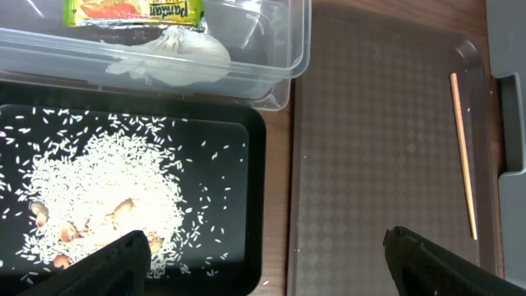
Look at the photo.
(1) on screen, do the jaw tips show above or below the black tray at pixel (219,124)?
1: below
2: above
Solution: 1
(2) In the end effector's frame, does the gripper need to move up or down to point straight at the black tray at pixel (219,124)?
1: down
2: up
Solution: 1
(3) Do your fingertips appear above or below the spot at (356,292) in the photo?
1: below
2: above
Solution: 2
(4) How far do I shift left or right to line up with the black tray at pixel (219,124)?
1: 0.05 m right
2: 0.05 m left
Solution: 2
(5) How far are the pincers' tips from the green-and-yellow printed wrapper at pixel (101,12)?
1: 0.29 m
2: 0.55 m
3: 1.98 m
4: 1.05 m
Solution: 1
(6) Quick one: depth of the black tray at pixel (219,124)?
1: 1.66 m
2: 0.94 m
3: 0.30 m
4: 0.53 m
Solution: 3
